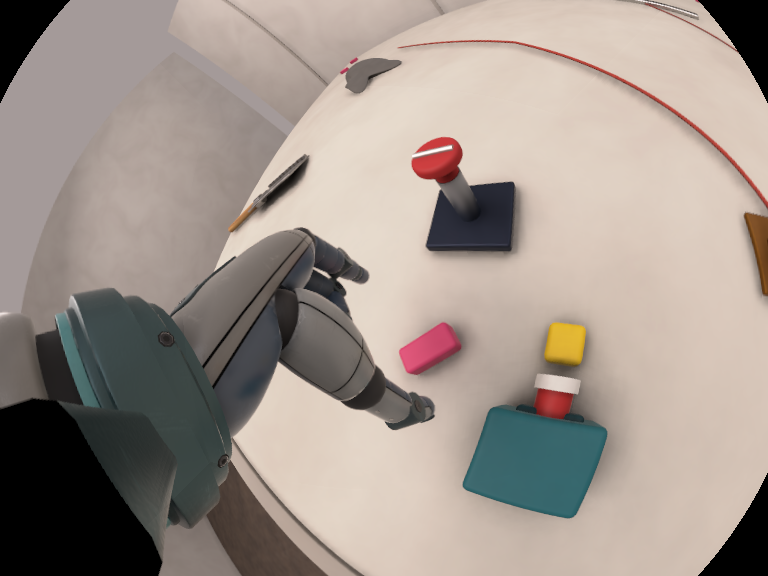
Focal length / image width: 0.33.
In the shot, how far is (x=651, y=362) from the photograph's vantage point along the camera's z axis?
0.358 ft

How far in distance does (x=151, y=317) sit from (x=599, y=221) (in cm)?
28.5

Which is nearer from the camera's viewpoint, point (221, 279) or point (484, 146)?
point (221, 279)

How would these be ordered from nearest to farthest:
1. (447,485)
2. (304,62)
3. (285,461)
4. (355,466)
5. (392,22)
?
(447,485) → (355,466) → (285,461) → (392,22) → (304,62)

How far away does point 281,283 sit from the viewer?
8.3 cm

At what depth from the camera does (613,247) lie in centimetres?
15.5

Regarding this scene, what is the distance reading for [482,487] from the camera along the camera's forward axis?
0.378 ft

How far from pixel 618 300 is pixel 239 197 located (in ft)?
10.345

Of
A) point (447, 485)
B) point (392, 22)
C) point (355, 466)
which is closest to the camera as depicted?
point (447, 485)

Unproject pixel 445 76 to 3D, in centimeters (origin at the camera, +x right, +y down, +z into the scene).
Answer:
(13.6, -46.8, 42.1)

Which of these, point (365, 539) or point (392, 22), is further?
point (392, 22)

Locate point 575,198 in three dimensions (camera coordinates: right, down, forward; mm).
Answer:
(185, -87, 190)

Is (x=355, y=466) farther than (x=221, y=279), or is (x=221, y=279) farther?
(x=355, y=466)

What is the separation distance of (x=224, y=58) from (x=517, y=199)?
2.704 m

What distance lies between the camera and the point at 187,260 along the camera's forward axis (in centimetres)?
210.7

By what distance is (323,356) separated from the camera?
8.2 cm

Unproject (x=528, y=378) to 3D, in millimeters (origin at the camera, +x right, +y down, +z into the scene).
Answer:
(112, 70, 169)

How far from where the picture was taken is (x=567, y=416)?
0.115m

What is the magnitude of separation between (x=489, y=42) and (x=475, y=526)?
875mm

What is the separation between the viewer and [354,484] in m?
0.213

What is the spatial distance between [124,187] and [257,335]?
3.017m

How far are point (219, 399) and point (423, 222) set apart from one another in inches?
11.06

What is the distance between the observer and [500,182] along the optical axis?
233mm
